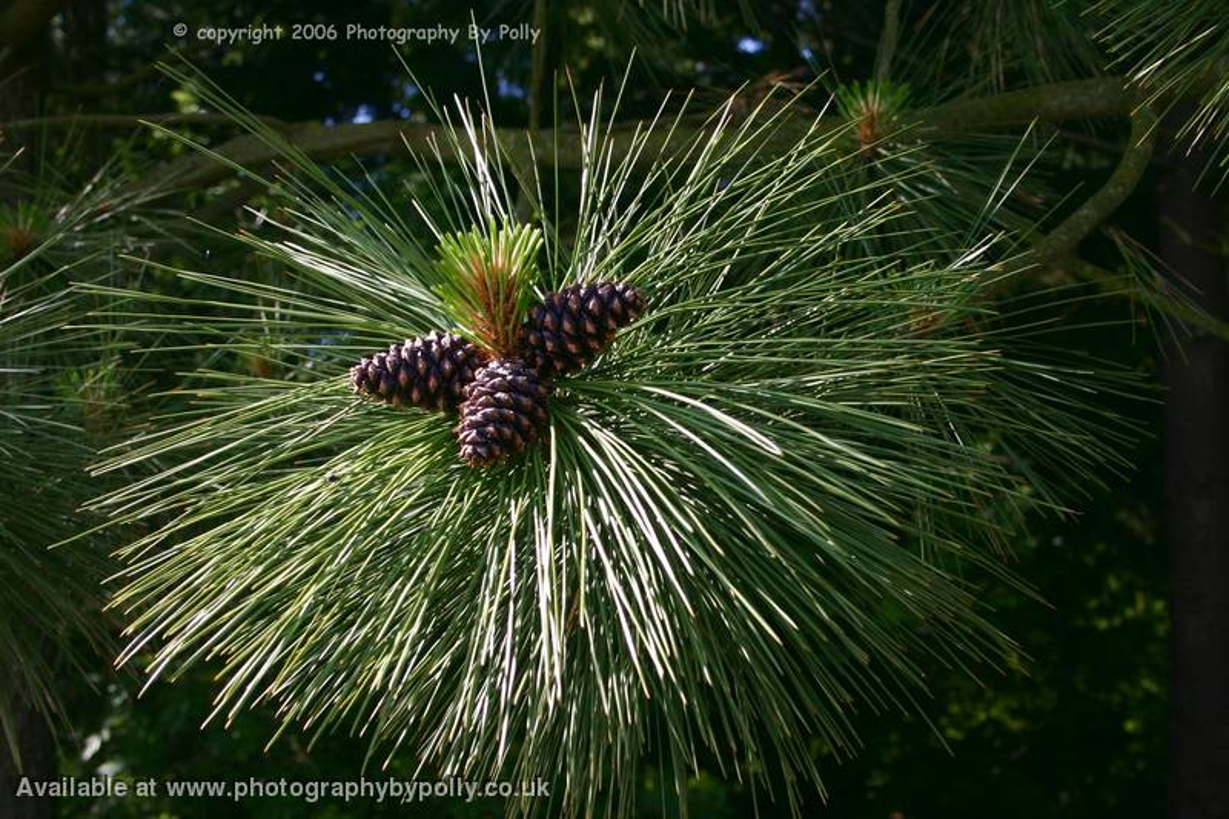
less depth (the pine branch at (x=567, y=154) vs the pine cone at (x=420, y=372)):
pine cone
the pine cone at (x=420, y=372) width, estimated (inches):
1.1
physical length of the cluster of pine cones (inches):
4.8
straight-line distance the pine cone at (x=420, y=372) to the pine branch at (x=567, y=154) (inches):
22.2
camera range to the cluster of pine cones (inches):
32.5
